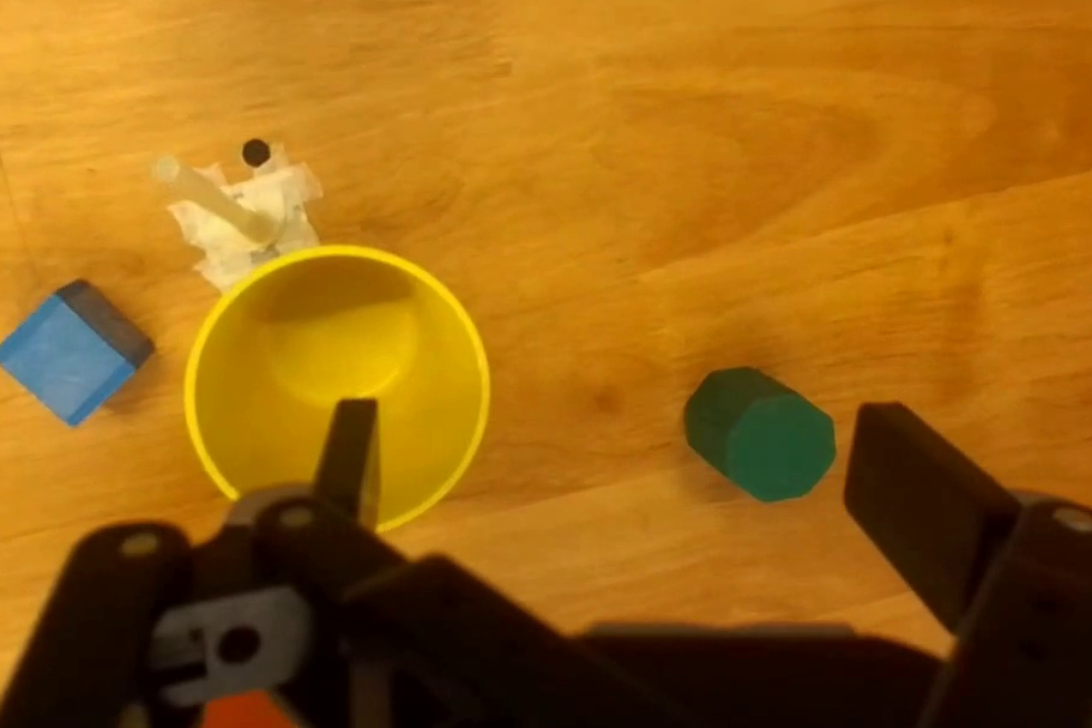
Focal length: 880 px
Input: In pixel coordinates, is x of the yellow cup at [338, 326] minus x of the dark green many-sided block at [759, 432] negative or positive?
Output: negative
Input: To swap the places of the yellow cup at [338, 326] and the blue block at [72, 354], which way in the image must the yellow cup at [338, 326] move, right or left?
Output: left
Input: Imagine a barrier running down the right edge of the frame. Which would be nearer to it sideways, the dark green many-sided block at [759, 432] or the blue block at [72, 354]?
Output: the dark green many-sided block
